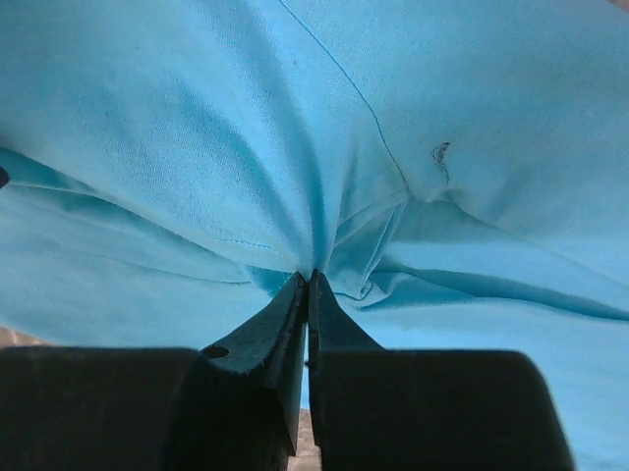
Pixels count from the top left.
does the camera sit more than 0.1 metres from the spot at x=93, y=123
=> yes
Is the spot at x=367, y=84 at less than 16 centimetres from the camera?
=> yes
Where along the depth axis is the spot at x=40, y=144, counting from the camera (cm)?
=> around 14.3 centimetres
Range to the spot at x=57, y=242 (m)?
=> around 0.183 metres
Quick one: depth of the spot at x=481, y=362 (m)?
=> around 0.033 metres
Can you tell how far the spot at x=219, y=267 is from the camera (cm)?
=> around 17.7 centimetres
